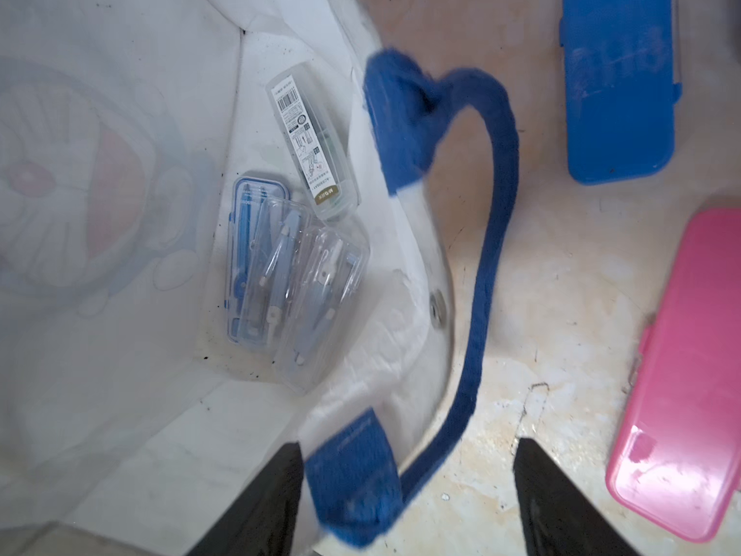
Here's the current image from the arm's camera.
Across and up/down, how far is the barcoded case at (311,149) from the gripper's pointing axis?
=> left: 0.074m; up: 0.059m
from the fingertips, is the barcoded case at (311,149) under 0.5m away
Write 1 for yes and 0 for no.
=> 1
